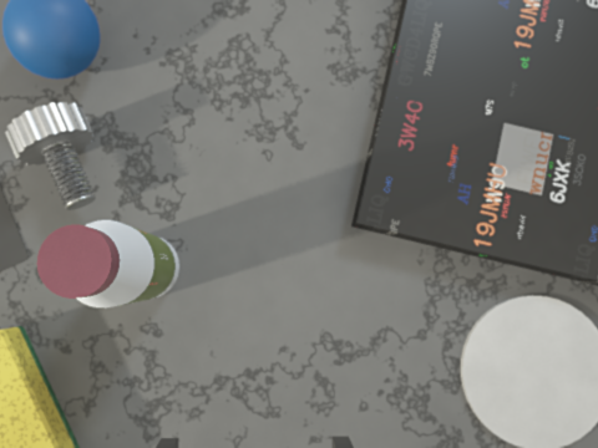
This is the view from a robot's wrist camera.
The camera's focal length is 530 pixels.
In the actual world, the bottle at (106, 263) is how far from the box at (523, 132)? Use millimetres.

Around 271 mm, point to point.

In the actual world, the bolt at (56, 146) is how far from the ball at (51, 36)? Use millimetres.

Around 63 mm, point to point.

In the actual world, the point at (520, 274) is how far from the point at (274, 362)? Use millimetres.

Around 172 mm, point to point.

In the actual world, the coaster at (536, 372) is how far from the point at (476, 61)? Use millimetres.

Around 205 mm, point to point.

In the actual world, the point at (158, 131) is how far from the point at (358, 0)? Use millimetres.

Around 165 mm, point to point.

